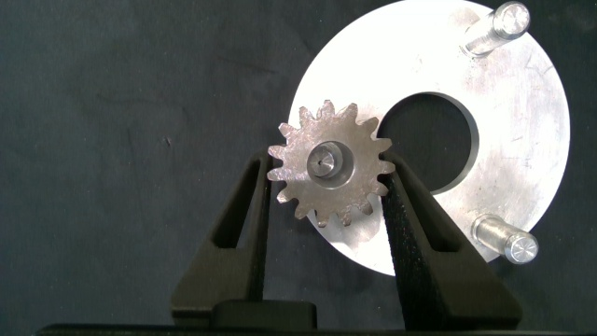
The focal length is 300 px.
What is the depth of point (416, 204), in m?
0.09
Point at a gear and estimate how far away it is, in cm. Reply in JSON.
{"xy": [334, 185], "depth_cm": 10.6}
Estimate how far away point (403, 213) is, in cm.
9.0
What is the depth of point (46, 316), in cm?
16.8
